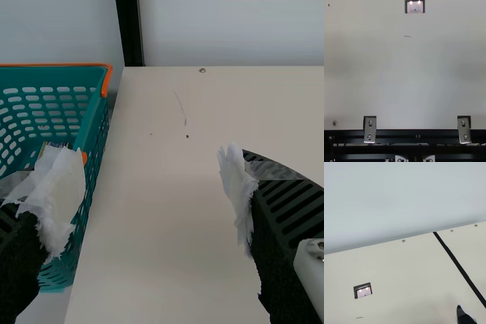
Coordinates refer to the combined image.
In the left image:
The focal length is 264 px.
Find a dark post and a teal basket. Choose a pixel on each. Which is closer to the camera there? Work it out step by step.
Dark post: pixel (130, 34), depth ~ 53.8 cm
Teal basket: pixel (96, 138), depth ~ 37.7 cm
Compare the depths: 37.7 < 53.8
Closer: teal basket
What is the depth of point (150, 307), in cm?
26.8
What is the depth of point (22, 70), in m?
0.50
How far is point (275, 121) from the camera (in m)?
0.46
